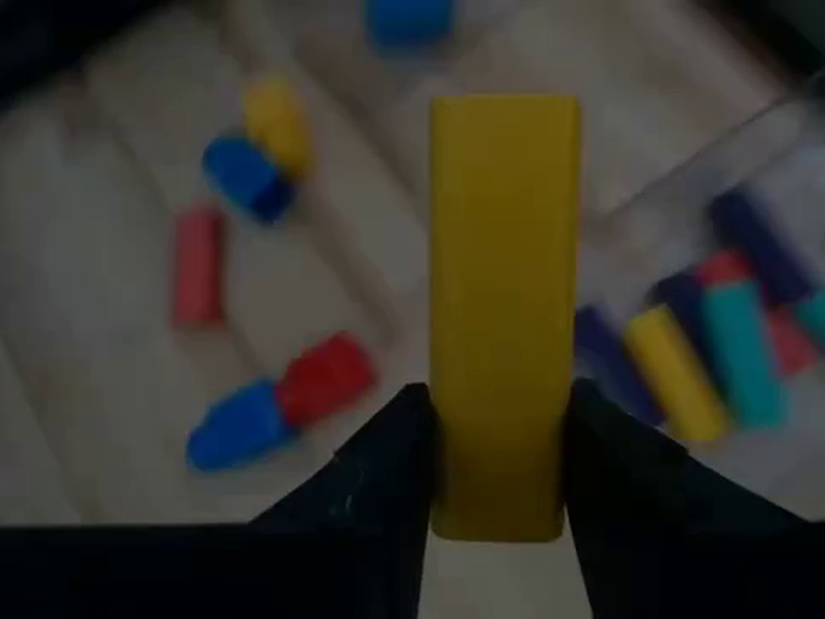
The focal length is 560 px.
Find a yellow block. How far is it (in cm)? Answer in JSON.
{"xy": [504, 138], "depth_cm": 8.5}
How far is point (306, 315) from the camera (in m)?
0.35
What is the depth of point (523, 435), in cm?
9.2
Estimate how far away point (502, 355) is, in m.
0.09
